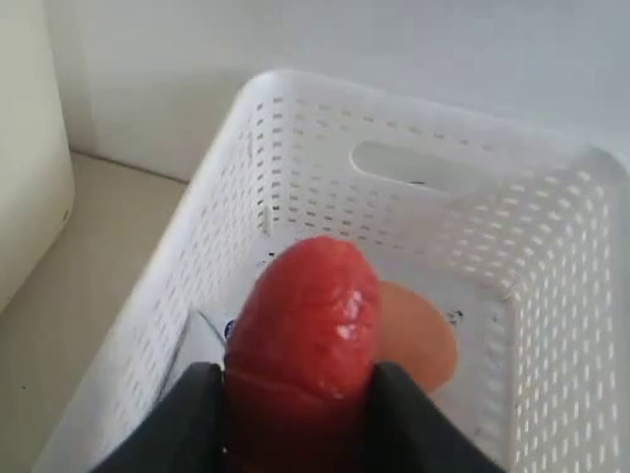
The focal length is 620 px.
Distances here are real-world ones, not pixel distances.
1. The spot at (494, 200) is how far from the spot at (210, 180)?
My estimate is 4.8 inches.
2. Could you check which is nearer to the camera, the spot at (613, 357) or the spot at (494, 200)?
The spot at (613, 357) is in front.
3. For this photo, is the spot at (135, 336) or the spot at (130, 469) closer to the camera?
The spot at (130, 469) is closer.
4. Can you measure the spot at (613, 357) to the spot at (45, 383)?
About 8.1 inches.
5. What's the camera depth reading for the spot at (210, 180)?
It's about 8.2 inches away.
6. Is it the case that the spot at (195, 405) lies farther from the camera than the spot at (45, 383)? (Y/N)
N
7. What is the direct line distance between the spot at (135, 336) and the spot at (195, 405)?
Best guess: 3.4 inches.
